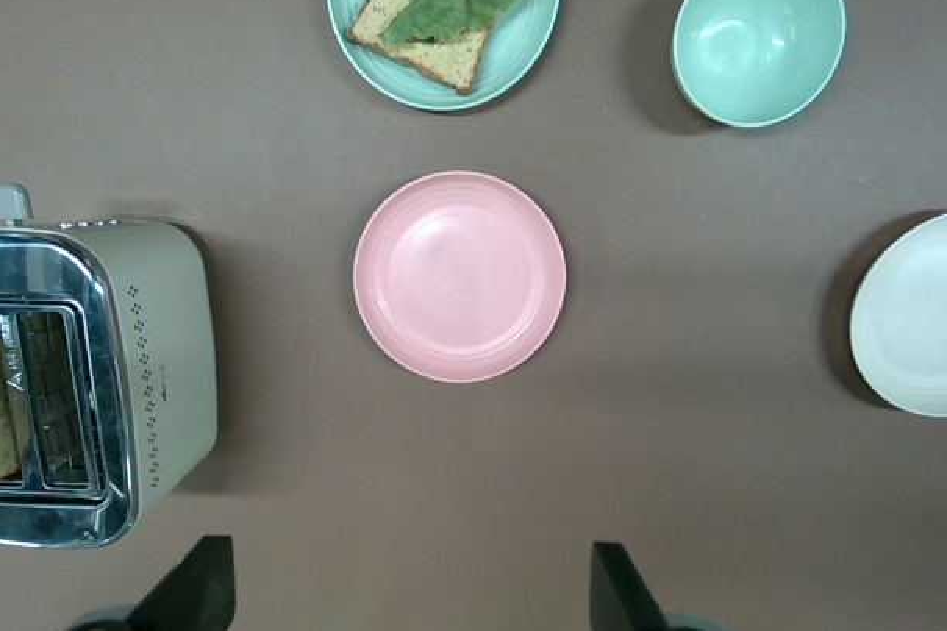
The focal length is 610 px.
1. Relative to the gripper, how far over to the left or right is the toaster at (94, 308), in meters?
0.244 meters left.
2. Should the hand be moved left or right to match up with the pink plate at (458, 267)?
Right.
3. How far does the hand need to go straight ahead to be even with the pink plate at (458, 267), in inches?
Approx. 16.9 inches.
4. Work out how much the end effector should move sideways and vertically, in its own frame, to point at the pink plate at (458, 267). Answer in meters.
0.016 meters right, then 0.100 meters up.
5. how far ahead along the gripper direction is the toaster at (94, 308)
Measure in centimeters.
Approx. 26.9 centimeters.
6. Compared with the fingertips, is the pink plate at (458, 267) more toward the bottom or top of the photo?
Top.
